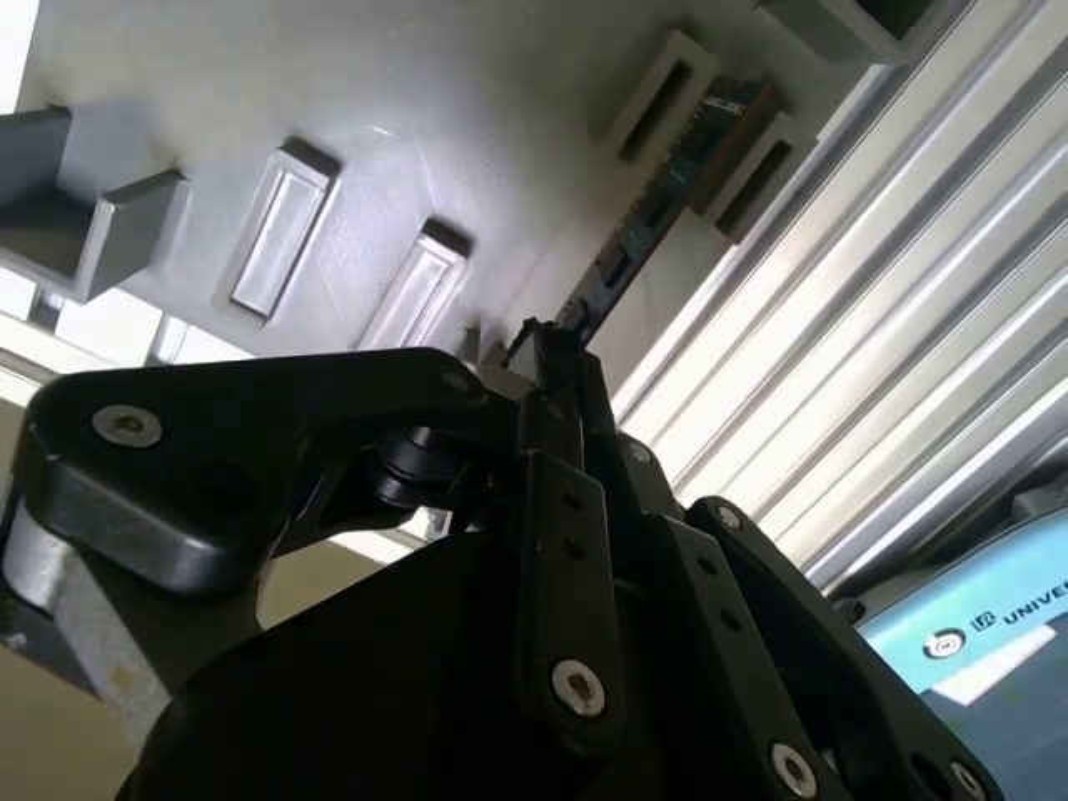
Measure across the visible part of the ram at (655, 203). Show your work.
True size ≈ 6.7 cm
Edges: (567, 326), (745, 80)
Size in the image = √((745 − 567)² + (326 − 80)²) = 304 px
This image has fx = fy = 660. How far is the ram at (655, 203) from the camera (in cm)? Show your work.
Depth = focal length × true size / size in the image = 660 × 6.7 / 304 = 14.5 cm
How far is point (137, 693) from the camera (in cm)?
6.1
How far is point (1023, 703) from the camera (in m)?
0.30
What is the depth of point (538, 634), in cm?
6.6
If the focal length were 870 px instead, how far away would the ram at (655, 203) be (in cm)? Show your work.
Depth = focal length × true size / size in the image = 870 × 6.7 / 304 = 19.2 cm
